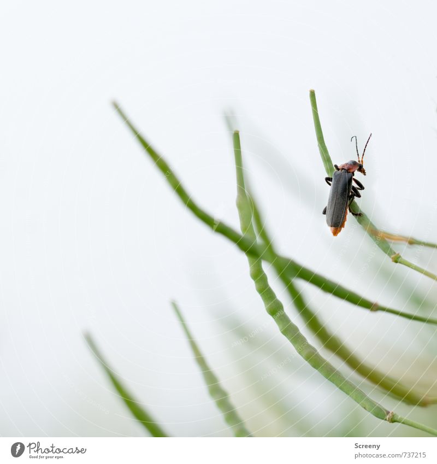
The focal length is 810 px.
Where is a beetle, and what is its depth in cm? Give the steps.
Pixel: (344, 191)
Opposite edges: (332, 233), (370, 134)
Size in pixels = √((370 - 332)² + (233 - 134)²) = 106 px
Actual size ≈ 1.3 cm
Depth = focal length × actual size / size in pixels = 810 × 1.3 / 106 = 9.9 cm
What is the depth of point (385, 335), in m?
0.096
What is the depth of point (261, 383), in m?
0.093
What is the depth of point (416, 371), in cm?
9.0
